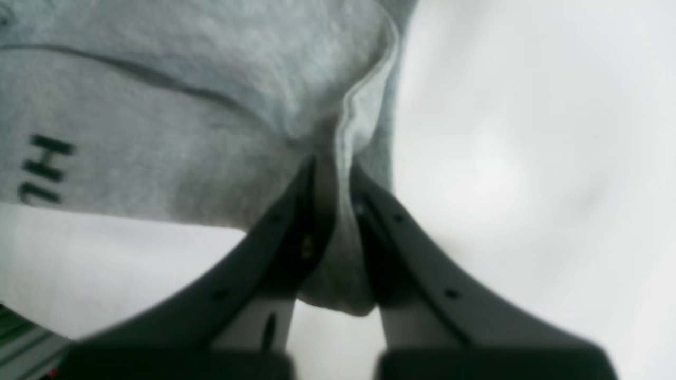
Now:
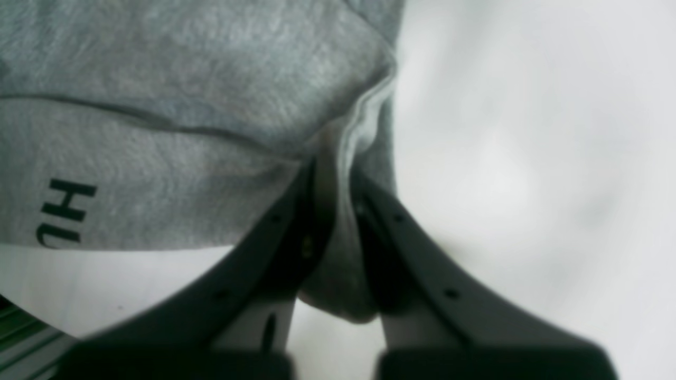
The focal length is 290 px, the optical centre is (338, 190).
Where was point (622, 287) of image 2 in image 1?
[590, 264]
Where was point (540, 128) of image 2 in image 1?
[509, 114]
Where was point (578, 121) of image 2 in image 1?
[545, 106]
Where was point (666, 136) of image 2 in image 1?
[628, 120]
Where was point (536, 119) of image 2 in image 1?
[505, 105]
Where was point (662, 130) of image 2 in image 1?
[623, 113]
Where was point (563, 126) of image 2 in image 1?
[531, 112]
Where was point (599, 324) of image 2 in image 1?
[569, 300]
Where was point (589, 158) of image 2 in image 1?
[555, 142]
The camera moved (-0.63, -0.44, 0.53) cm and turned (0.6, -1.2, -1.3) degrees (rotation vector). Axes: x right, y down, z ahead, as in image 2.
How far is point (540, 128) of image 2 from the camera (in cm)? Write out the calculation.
Match in image 1: (509, 114)
Lens distortion: small
With the camera's turn undone = (509, 114) rotated by (-0.6, 1.2, 1.3) degrees = (518, 120)
Parallax in x = 518 - 540 = -22 px
Pixels from centre = 518 - 338 = 180 px
Depth = (focal length * move right - pixels from centre * move ahead) / parallax = (290 * (-0.63) - 180 * 0.53) / (-22) = (-182.7 - 95.4) / (-22) = -278.1 / (-22) = 12.6 cm
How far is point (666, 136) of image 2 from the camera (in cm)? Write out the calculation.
Match in image 1: (628, 120)
Lens distortion: too large to triangulate
Depth by eye ~ 12.0 cm
